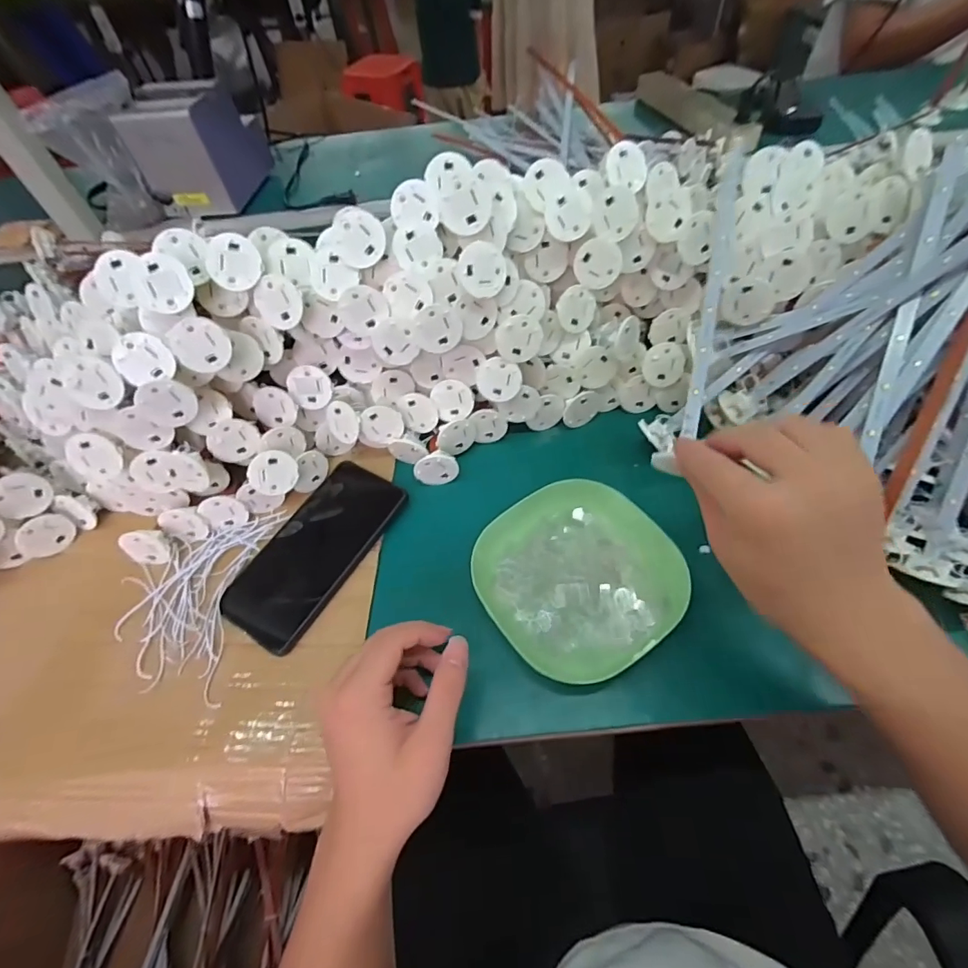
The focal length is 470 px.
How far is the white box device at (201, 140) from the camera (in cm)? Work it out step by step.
Opposite edges: (137, 90), (241, 212)
Actual size ~ 25.7 cm
Apparent size = sqrt((241 - 137)**2 + (212 - 90)**2) = 160 px
Depth = focal length * actual size / apparent size = 470 * 25.7 / 160 = 75.5 cm
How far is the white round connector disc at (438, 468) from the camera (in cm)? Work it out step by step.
Opposite edges: (413, 468), (459, 468)
Actual size ~ 4.1 cm
Apparent size = 459 - 413 = 46 px
Depth = focal length * actual size / apparent size = 470 * 4.1 / 46 = 41.9 cm
